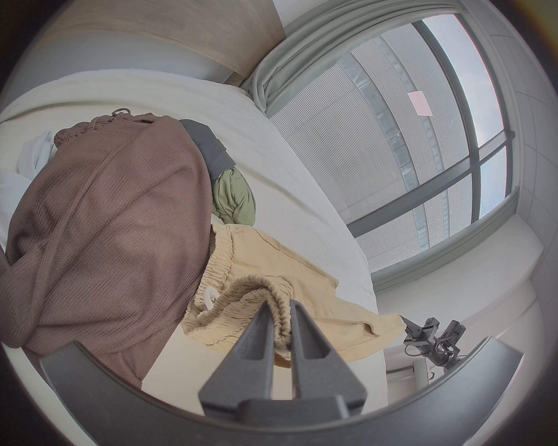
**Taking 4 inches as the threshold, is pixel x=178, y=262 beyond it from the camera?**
Yes

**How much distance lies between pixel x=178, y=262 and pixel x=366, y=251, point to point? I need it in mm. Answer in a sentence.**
The estimated distance from pixel x=366, y=251 to pixel x=178, y=262 is 1801 millimetres.

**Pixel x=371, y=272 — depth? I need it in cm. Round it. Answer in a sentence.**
The distance from the camera to pixel x=371, y=272 is 164 centimetres.

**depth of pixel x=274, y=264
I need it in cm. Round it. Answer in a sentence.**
Pixel x=274, y=264 appears at a camera distance of 30 centimetres.

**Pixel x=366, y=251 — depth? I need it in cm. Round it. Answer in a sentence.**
From where the picture was taken, pixel x=366, y=251 is about 154 centimetres away.

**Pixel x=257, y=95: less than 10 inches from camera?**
No

